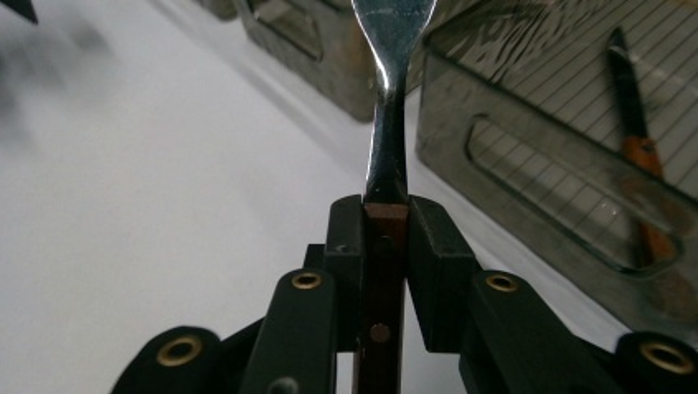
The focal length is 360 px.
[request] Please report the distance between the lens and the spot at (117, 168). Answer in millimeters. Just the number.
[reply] 238
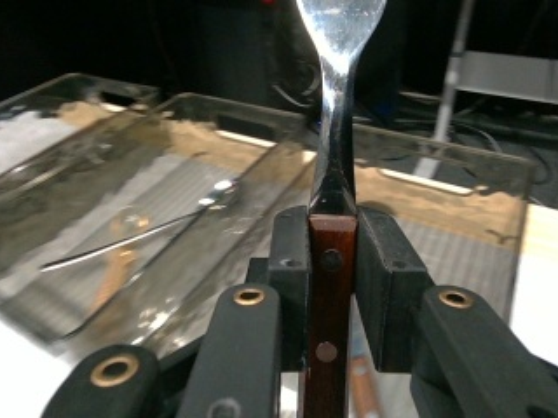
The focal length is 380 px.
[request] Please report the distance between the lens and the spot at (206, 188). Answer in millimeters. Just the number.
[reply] 404
